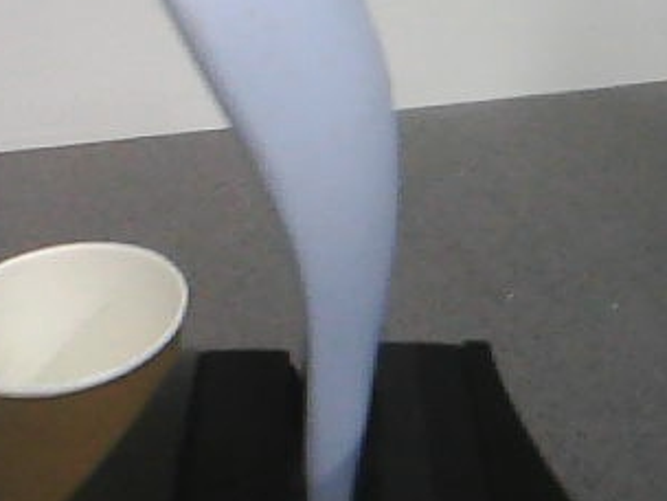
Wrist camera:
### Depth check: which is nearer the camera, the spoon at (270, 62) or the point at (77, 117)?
the spoon at (270, 62)

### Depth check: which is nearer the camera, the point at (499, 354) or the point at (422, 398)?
the point at (422, 398)

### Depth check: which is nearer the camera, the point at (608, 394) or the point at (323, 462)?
the point at (323, 462)

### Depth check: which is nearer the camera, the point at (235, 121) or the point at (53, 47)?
the point at (235, 121)

